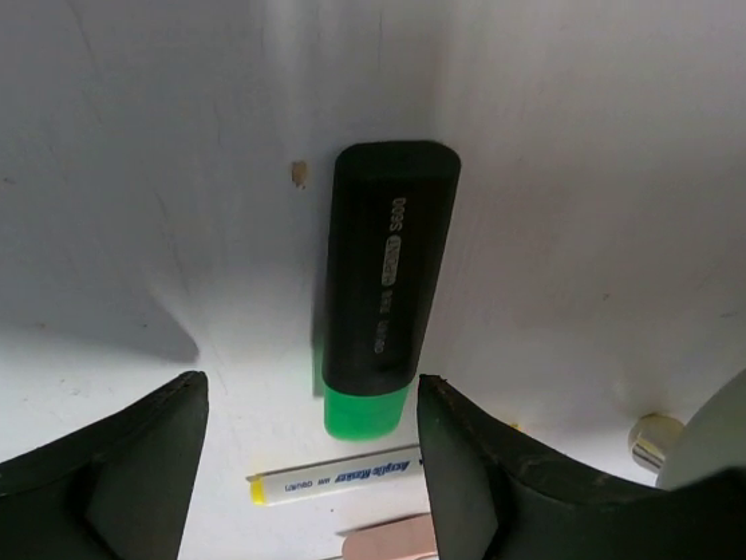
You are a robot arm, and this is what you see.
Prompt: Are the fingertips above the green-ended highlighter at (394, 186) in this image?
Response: no

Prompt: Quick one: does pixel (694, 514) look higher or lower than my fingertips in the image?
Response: lower

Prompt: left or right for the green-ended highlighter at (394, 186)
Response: right

